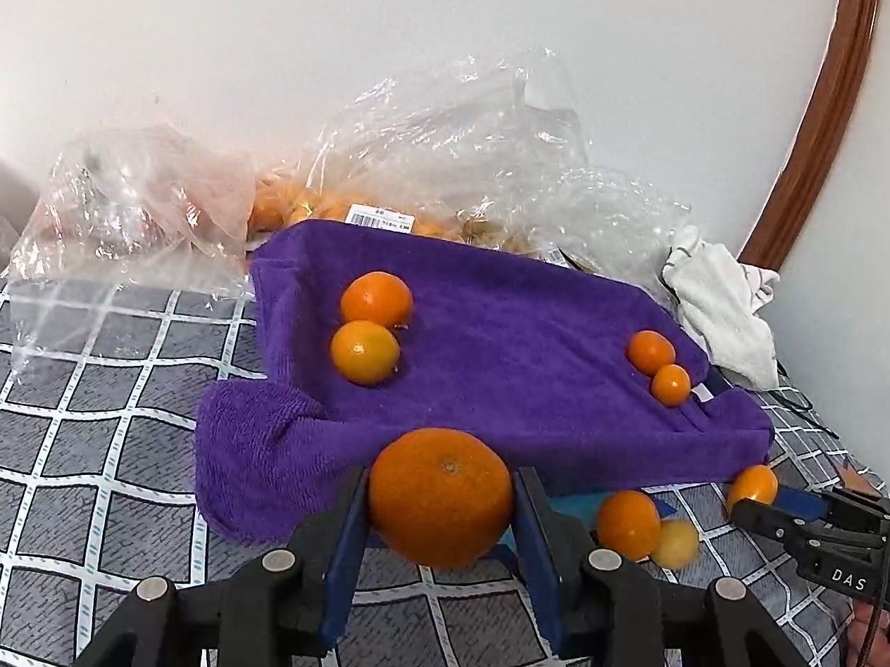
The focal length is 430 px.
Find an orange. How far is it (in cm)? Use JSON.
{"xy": [441, 497], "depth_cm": 10.1}
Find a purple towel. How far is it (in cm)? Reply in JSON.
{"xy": [511, 347], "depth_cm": 30.2}
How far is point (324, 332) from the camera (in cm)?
23.5
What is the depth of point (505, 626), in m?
0.144
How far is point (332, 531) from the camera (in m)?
0.086
